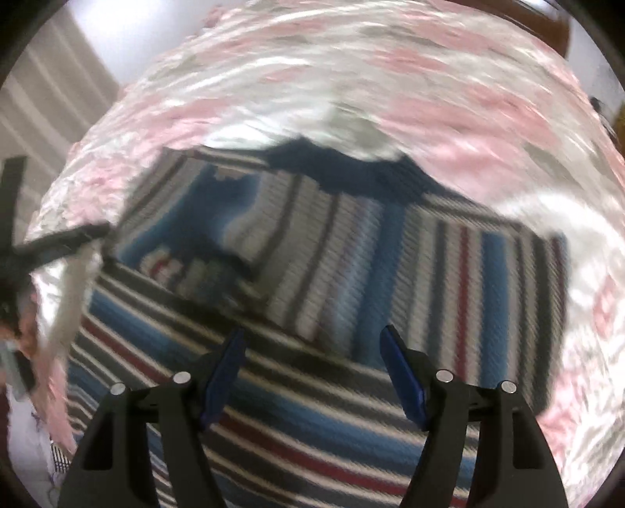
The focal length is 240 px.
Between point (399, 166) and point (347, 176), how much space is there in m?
0.06

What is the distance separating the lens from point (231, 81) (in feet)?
1.12

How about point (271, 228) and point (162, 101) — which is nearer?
point (271, 228)

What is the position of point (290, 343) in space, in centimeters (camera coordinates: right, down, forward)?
(-1.7, 6.2, 18.6)

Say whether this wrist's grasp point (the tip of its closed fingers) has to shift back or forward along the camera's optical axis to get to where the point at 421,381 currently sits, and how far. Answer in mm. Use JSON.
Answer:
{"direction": "back", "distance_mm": 59}

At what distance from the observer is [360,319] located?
0.605 feet

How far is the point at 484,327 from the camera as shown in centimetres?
15.9

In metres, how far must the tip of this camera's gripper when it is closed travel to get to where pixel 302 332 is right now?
0.06

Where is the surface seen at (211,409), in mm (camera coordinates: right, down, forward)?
(-33, 48, 65)

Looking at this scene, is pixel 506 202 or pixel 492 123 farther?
pixel 492 123

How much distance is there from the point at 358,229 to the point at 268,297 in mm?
100

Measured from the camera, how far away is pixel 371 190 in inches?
8.89

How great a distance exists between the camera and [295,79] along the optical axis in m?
0.32

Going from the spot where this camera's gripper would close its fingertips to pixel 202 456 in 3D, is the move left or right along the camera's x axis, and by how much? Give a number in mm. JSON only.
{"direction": "left", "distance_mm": 29}

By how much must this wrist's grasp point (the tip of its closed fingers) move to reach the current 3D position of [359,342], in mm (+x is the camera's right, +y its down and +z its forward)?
(36, 22, 48)

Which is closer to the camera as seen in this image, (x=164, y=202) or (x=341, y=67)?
(x=164, y=202)

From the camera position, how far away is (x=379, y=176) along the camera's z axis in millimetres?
231

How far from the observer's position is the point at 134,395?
0.06 meters

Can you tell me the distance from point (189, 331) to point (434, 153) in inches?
12.81

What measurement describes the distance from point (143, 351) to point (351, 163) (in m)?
0.29

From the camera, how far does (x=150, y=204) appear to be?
25.0 cm

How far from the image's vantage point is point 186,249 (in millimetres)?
226

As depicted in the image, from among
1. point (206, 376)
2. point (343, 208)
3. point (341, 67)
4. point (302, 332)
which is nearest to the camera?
point (206, 376)

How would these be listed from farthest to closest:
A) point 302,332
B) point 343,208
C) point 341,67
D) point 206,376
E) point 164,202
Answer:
point 341,67 > point 164,202 > point 343,208 > point 302,332 > point 206,376

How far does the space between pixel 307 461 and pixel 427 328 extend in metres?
0.14

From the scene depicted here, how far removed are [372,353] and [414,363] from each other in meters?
0.10

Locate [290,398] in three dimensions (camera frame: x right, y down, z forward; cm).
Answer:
(-1.7, 10.4, 16.8)
